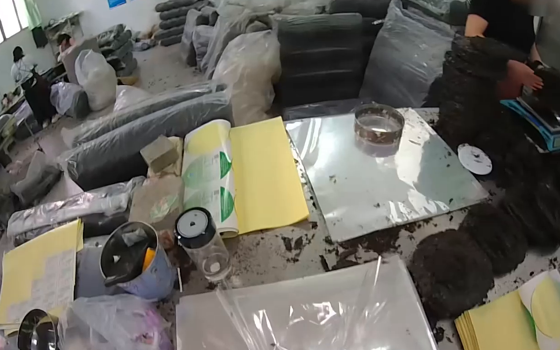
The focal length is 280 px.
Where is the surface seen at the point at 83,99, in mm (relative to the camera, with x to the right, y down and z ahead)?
(-2553, -1079, 2950)

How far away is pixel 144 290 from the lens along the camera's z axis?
0.497 metres

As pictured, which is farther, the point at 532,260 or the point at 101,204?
the point at 101,204

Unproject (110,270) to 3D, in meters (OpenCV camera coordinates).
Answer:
(-0.357, 0.185, 0.485)

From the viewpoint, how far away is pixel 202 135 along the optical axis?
0.979 metres

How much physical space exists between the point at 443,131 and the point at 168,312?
3.403 feet

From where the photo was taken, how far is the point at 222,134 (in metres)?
0.958

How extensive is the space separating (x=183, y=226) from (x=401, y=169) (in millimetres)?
638

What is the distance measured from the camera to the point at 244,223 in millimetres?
706

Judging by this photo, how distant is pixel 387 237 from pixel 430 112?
67.8 centimetres

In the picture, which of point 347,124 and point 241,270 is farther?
point 347,124

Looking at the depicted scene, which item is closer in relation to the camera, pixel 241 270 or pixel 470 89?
pixel 241 270

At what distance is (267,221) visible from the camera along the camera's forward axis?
0.702 m

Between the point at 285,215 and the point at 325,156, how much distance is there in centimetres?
25.0

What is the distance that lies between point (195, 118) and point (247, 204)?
17.94 inches

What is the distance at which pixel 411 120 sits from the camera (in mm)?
960

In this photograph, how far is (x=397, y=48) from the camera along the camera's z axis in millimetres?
1864

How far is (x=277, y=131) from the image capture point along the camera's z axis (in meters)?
0.958

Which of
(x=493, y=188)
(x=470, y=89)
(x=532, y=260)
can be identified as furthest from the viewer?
(x=470, y=89)

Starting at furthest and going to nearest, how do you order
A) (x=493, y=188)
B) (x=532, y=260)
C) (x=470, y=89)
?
(x=470, y=89), (x=493, y=188), (x=532, y=260)

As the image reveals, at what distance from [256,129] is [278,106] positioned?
3.920 ft

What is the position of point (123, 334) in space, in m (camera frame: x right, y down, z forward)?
(-0.289, 0.272, 0.390)

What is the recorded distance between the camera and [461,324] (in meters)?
0.423
